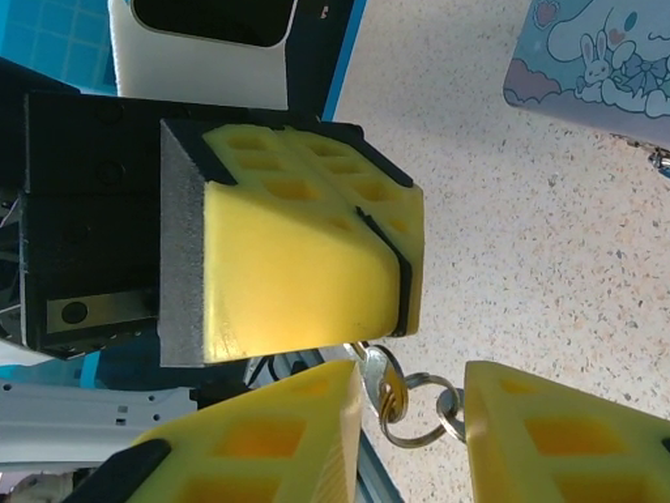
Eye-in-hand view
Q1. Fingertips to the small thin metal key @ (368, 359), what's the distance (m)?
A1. approx. 0.010 meters

